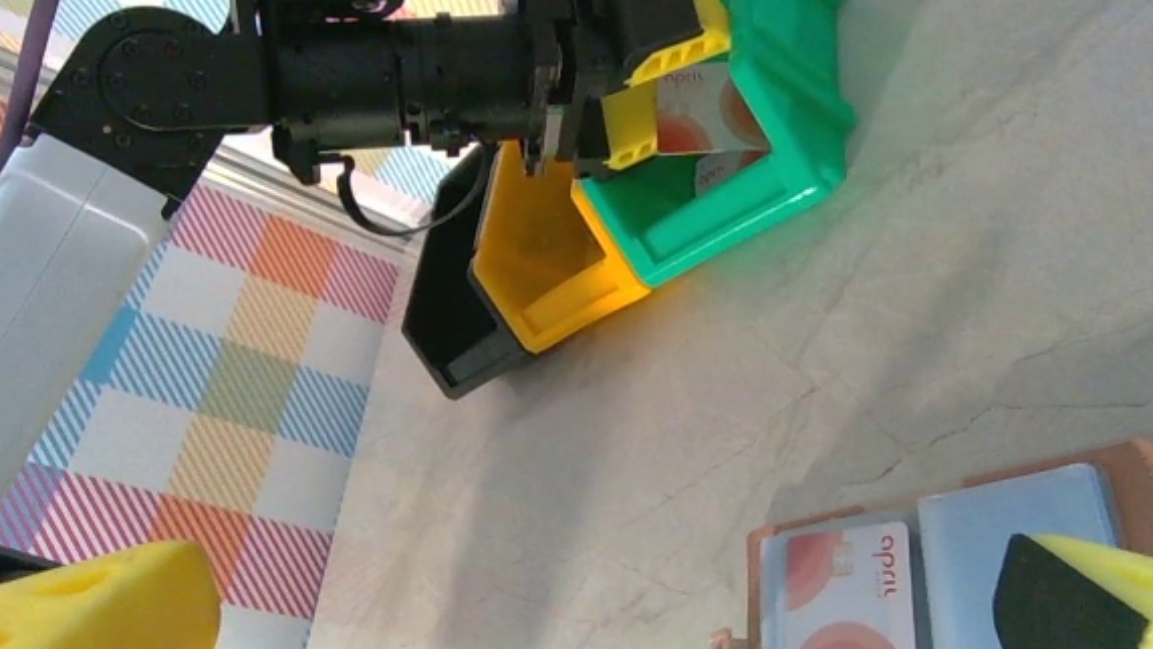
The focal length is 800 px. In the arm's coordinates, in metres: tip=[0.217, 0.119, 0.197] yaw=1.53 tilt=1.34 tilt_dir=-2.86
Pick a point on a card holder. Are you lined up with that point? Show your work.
Card holder: at (1151, 476)
Going straight down, the gripper lands: below the image
Error right in the image ≈ 0.006 m
Error up in the image ≈ 0.065 m
Image right, in the arm's axes = (cos(yaw), sin(yaw)) = (cos(1.53), sin(1.53)) = (0.041, 0.999)
Image up, in the arm's axes = (-sin(yaw), cos(yaw)) = (-0.999, 0.041)
Move = error right × image right + error up × image up = 0.006 × (0.041, 0.999) + 0.065 × (-0.999, 0.041) = (-0.065, 0.009) m
New position = tip + move = (0.217, 0.119) + (-0.065, 0.009) = (0.152, 0.128) m
Length of the move = √((-0.065)² + 0.009²) = 0.066 m
Lined up (within 0.02 m)? 0.066 ≥ 0.02, so no
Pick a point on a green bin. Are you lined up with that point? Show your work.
Green bin: at (815, 17)
Going straight down, the gripper lands: below the image
Error right in the image ≈ -0.033 m
Error up in the image ≈ 0.336 m
Image right, in the arm's axes = (cos(yaw), sin(yaw)) = (cos(1.53), sin(1.53)) = (0.041, 0.999)
Image up, in the arm's axes = (-sin(yaw), cos(yaw)) = (-0.999, 0.041)
Move = error right × image right + error up × image up = -0.033 × (0.041, 0.999) + 0.336 × (-0.999, 0.041) = (-0.337, -0.019) m
New position = tip + move = (0.217, 0.119) + (-0.337, -0.019) = (-0.120, 0.100) m
Length of the move = √((-0.337)² + (-0.019)²) = 0.338 m
Lined up (within 0.02 m)? 0.338 ≥ 0.02, so no
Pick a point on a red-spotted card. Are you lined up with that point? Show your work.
Red-spotted card: at (845, 631)
Going straight down, the gripper lands: below the image
Error right in the image ≈ -0.100 m
Error up in the image ≈ 0.052 m
Image right, in the arm's axes = (cos(yaw), sin(yaw)) = (cos(1.53), sin(1.53)) = (0.041, 0.999)
Image up, in the arm's axes = (-sin(yaw), cos(yaw)) = (-0.999, 0.041)
Move = error right × image right + error up × image up = -0.100 × (0.041, 0.999) + 0.052 × (-0.999, 0.041) = (-0.056, -0.098) m
New position = tip + move = (0.217, 0.119) + (-0.056, -0.098) = (0.161, 0.021) m
Length of the move = √((-0.056)² + (-0.098)²) = 0.113 m
Lined up (within 0.02 m)? 0.113 ≥ 0.02, so no
